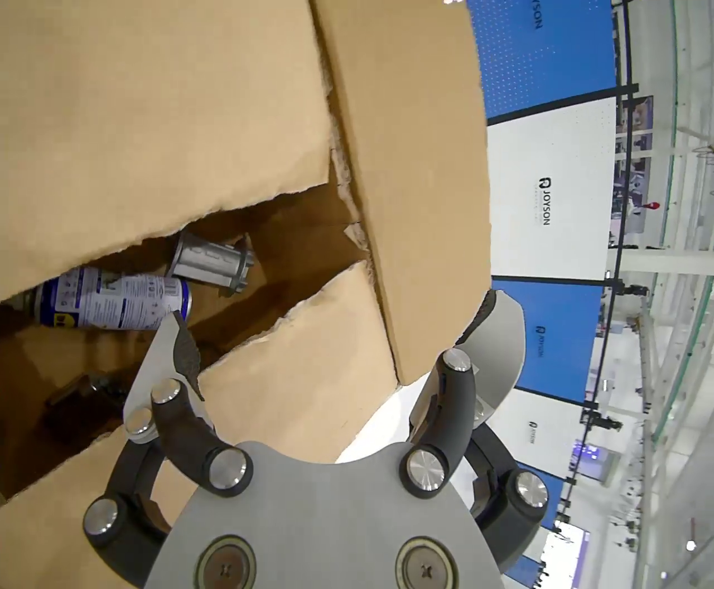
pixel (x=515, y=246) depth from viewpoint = 251 cm
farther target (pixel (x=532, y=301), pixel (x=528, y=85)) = Pixel (x=532, y=301)
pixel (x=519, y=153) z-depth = 215 cm
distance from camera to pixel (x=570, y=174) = 199 cm
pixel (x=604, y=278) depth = 215 cm
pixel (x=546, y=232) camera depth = 229 cm
